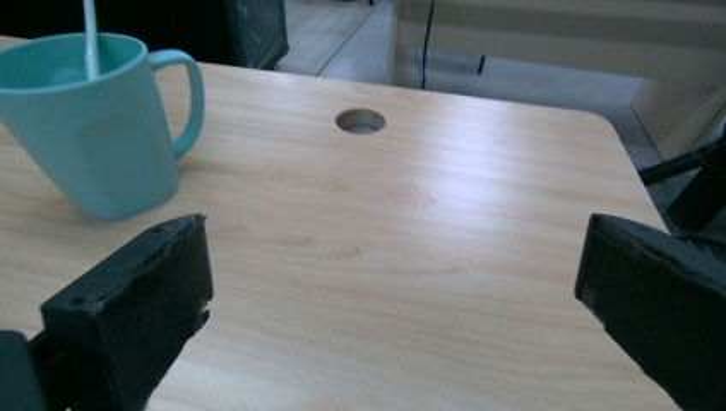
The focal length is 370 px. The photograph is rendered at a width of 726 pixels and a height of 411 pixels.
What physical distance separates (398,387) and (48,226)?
0.834 feet

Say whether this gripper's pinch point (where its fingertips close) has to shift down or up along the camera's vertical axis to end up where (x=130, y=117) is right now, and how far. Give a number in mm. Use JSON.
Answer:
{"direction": "up", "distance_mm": 59}

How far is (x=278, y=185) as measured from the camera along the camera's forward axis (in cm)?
29.1

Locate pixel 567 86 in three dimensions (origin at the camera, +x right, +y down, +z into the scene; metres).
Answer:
(1.116, -0.646, 2.013)

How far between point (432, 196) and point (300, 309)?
13.4cm

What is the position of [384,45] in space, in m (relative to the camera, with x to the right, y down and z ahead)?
(0.140, -1.016, 2.363)

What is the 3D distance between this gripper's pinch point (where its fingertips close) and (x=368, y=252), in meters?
0.135

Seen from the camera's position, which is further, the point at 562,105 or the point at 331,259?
the point at 562,105

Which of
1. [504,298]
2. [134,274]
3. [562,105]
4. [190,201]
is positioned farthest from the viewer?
[562,105]

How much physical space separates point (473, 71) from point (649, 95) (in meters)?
0.852

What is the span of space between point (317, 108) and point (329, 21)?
103.19 inches

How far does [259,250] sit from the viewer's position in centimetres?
24.3

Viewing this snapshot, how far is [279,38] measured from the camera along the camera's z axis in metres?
2.001

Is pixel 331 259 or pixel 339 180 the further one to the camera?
pixel 339 180

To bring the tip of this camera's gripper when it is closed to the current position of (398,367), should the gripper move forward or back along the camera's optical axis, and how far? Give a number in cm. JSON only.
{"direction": "forward", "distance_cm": 7.8}

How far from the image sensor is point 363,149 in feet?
1.089

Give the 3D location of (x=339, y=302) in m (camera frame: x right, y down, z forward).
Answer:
(-0.013, 0.057, 0.217)

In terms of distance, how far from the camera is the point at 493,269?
0.238 m

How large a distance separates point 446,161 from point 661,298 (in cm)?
26.3

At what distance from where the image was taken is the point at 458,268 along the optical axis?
9.37 inches

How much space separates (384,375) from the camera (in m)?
0.187

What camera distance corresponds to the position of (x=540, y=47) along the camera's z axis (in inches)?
50.28

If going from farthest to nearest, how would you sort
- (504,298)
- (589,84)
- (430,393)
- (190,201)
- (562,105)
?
(589,84), (562,105), (190,201), (504,298), (430,393)

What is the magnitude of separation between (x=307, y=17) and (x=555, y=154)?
9.211 feet

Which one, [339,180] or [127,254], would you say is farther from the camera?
[339,180]

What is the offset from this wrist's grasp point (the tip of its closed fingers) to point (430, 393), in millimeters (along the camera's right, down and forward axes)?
(25, 85, 69)

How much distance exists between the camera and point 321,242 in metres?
0.250
